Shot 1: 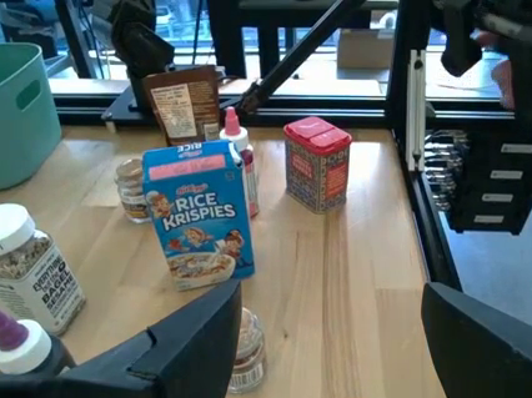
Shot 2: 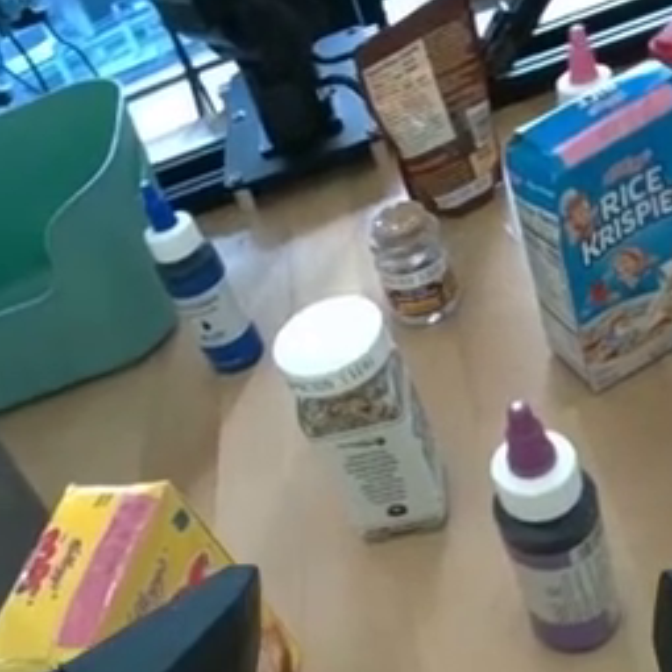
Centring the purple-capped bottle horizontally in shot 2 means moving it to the left.
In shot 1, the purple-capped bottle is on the left.
